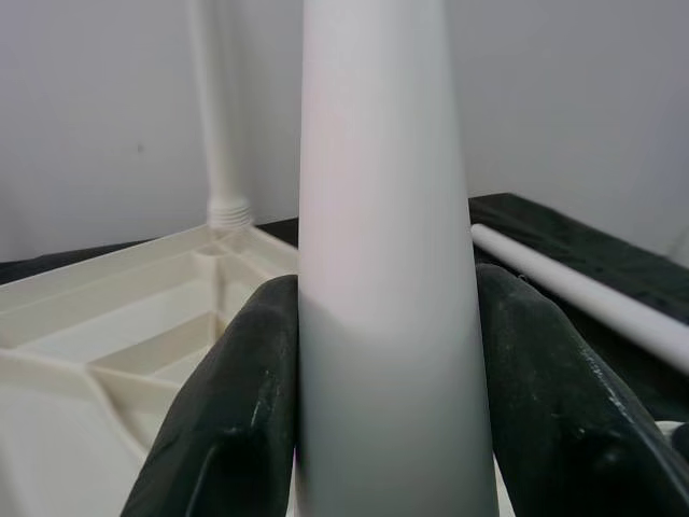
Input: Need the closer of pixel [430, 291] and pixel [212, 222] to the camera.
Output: pixel [430, 291]
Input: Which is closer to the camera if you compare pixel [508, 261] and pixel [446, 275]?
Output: pixel [446, 275]
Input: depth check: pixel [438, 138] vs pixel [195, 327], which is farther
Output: pixel [195, 327]
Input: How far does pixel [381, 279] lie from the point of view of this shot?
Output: ~7.5 cm
